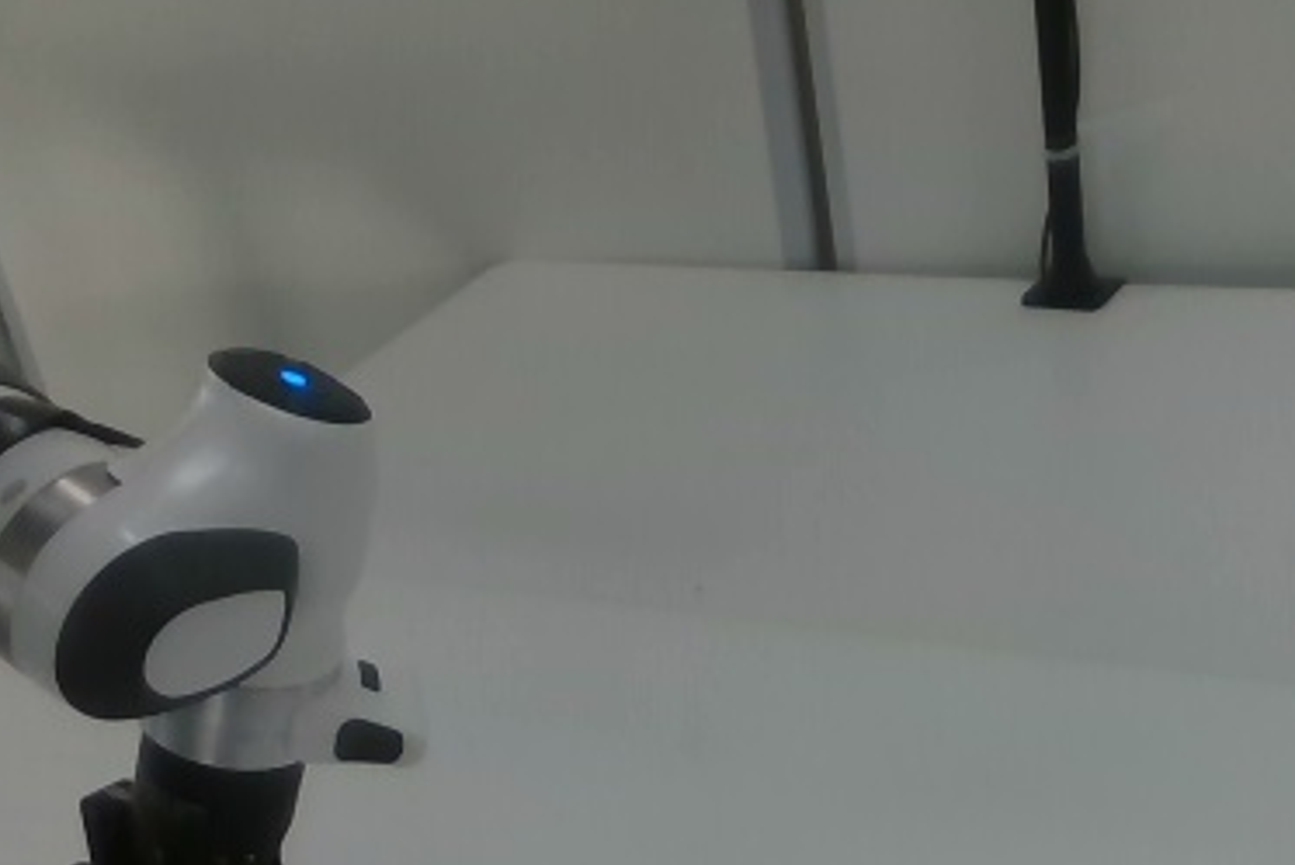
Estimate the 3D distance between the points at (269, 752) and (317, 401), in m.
0.169
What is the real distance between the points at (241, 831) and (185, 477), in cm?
20.4
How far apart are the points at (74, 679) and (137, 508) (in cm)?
7.1
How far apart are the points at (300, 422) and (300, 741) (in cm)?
16.1
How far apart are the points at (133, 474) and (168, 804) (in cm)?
19.1
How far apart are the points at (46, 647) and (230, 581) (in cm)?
7.4
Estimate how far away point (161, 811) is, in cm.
97.3
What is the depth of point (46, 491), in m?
0.827
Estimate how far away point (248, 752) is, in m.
0.947
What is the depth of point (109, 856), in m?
1.044
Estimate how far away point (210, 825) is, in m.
0.972
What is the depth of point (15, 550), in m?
0.820
